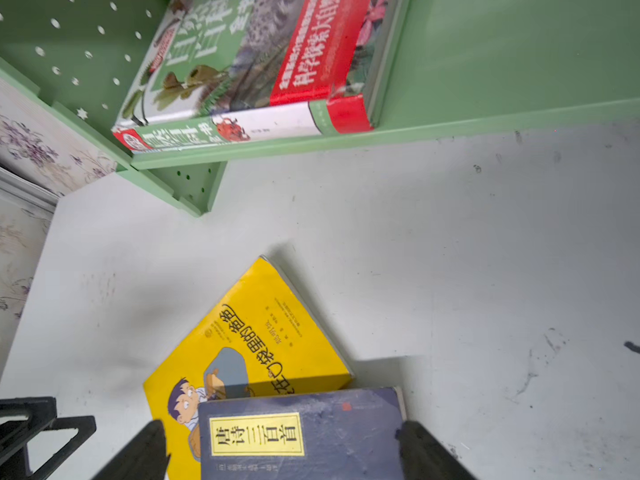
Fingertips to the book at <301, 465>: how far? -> 6.8 inches
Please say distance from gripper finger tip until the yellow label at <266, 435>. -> 7.2 inches
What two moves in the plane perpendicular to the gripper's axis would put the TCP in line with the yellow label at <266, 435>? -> 0.4 inches left / 5.8 inches down
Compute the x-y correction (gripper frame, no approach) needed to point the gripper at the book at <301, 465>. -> 0.7 inches right / 5.9 inches down
